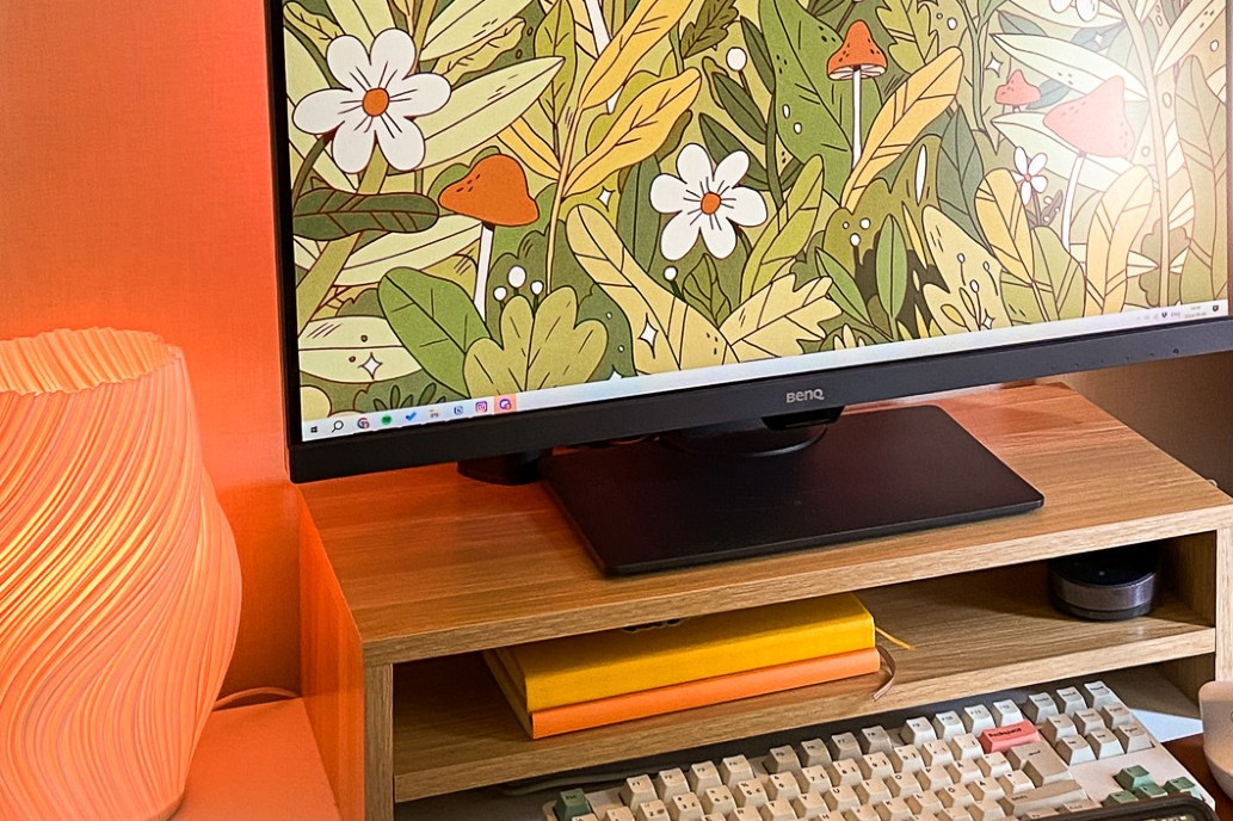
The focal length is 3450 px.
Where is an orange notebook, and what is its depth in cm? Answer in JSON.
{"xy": [685, 693], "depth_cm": 194.7}
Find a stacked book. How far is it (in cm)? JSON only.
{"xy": [685, 662], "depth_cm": 194.7}
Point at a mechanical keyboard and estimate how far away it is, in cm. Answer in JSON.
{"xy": [840, 798], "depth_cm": 189.4}
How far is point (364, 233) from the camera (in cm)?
191.4
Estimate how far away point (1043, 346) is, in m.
2.093
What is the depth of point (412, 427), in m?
1.934
